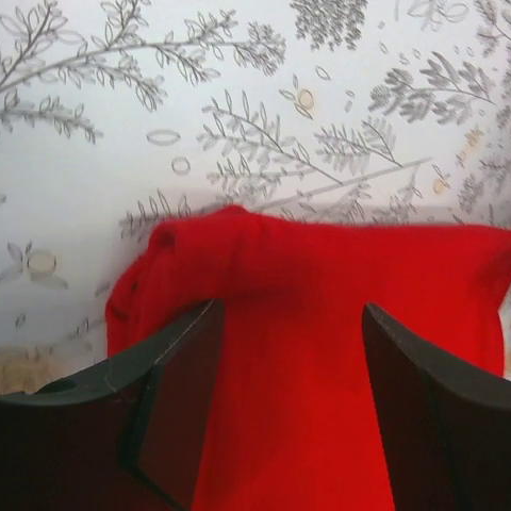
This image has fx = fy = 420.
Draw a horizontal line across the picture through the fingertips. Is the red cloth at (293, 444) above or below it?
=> below
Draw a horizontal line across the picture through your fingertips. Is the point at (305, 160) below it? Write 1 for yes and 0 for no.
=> 0
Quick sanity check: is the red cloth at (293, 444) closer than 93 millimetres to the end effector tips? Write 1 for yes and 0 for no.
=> 1
